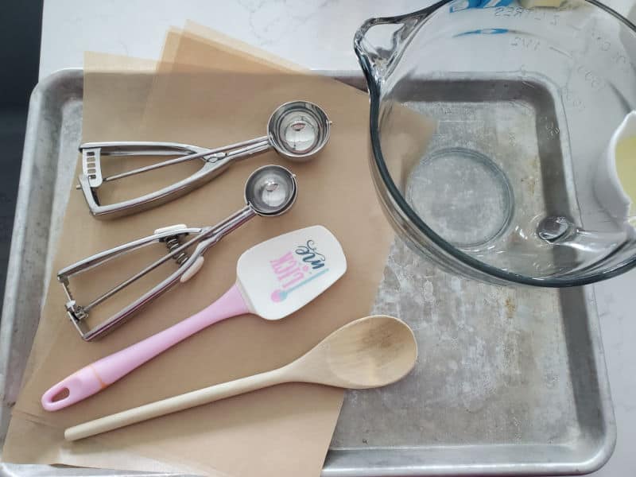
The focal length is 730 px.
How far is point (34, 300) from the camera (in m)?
0.581
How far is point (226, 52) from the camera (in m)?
0.628
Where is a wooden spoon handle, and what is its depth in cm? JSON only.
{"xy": [174, 405], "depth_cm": 54.9}
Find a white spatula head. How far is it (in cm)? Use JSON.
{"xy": [289, 271], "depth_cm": 57.5}
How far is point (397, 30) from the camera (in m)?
0.537
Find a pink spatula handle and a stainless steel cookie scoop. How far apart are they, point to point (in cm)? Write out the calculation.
Pink spatula handle: at (138, 353), depth ≈ 55.5 cm
Stainless steel cookie scoop: at (282, 137), depth ≈ 60.8 cm
Offset in the image plane ≈ 20.3 cm
Depth offset = 60.8 - 55.5 = 5.3 cm
Straight-line distance = √(offset in the image plane² + depth offset²) = √(20.3² + 5.3²) = 21.0 cm
